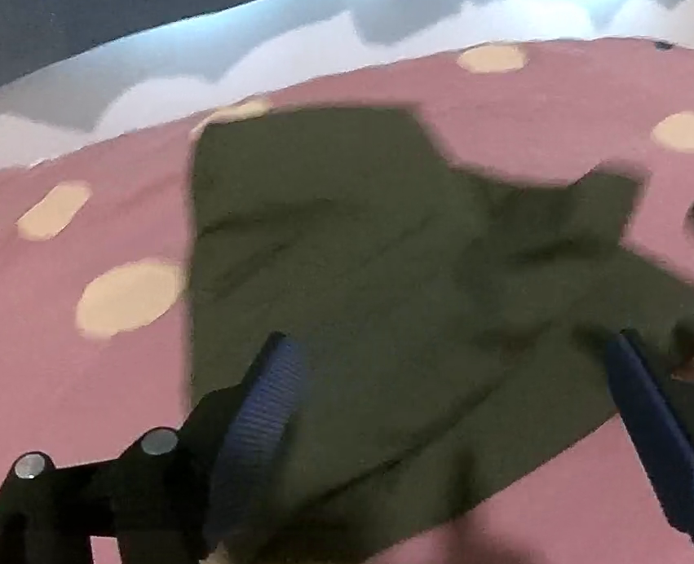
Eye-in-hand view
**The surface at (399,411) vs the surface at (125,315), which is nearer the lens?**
The surface at (399,411).

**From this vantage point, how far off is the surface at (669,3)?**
Roughly 84.5 cm.

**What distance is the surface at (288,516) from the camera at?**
Roughly 20.9 cm.

